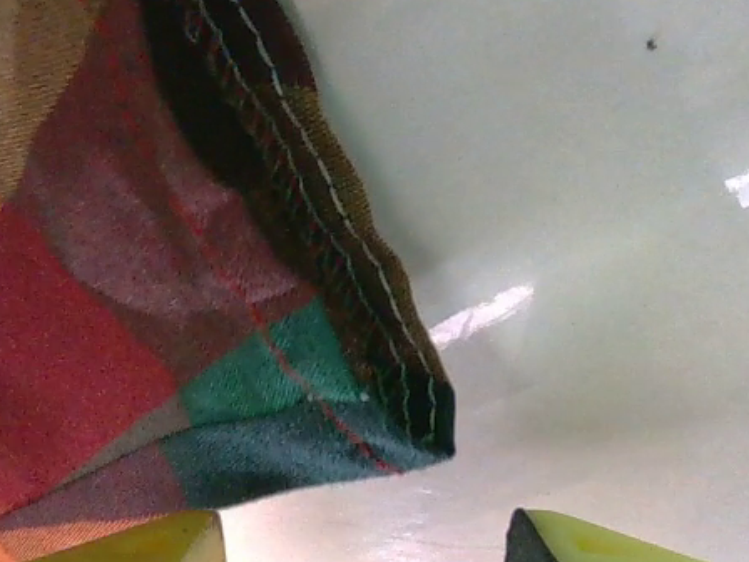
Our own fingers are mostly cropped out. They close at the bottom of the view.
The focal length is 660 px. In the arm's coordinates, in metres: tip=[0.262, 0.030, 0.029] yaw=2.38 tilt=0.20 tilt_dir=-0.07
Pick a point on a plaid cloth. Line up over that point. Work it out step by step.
Plaid cloth: at (119, 296)
Where the gripper would land: (379, 489)
Offset right in the picture: about -0.038 m
Offset up in the picture: about 0.030 m
Picture right, in the arm's axes = (cos(yaw), sin(yaw)) = (cos(2.38), sin(2.38)) = (-0.724, 0.690)
Picture up, in the arm's axes = (-sin(yaw), cos(yaw)) = (-0.690, -0.724)
Move = offset right * picture right + offset up * picture up = -0.038 * (-0.724, 0.690) + 0.030 * (-0.690, -0.724) = (0.007, -0.048) m
Target = tip + move = (0.262, 0.030) + (0.007, -0.048) = (0.269, -0.018) m
Distance to move = sqrt(0.007^2 + (-0.048)^2) = 0.049 m
Lined up before moving (within 0.02 m)? 0.049 >= 0.02, so no
